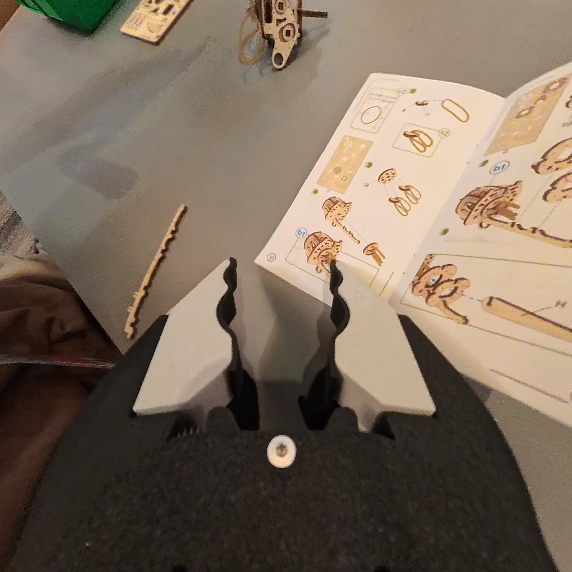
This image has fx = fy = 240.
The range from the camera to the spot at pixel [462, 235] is 0.128 m.
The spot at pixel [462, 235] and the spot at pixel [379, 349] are 0.094 m apart.
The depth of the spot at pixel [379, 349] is 0.078 m.
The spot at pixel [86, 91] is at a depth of 0.310 m.
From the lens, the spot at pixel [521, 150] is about 0.125 m away.
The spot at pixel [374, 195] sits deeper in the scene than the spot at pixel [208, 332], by 0.074 m.
